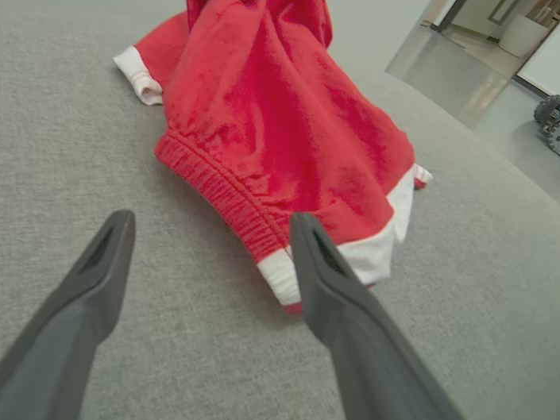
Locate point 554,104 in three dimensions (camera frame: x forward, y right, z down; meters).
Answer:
(2.724, 1.684, -0.662)

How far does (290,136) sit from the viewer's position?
0.20 m

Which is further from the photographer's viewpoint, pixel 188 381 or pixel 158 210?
pixel 158 210

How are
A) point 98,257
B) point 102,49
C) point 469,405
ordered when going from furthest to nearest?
point 102,49 > point 469,405 > point 98,257

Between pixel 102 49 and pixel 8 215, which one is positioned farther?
pixel 102 49

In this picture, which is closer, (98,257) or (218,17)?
(98,257)

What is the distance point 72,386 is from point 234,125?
0.14 metres

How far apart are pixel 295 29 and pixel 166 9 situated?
53.9 centimetres

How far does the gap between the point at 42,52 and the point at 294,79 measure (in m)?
0.18

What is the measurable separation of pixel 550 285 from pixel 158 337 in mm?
327

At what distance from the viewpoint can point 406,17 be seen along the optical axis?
1024 mm

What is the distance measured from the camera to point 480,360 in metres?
0.24

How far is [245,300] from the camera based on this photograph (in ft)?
0.59

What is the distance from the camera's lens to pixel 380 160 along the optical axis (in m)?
0.24

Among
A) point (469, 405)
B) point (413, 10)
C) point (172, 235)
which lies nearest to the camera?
point (172, 235)

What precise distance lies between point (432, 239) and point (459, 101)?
103.77 inches

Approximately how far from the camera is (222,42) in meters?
0.20

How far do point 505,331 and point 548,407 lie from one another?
1.81 inches

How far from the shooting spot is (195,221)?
0.20 metres

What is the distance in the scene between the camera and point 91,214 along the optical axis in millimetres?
166

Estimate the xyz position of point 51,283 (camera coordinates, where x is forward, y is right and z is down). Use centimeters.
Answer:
(13.8, -8.8, 2.9)

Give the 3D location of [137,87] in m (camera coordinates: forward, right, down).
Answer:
(0.237, -0.091, -0.080)

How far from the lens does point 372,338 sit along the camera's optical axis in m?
0.07
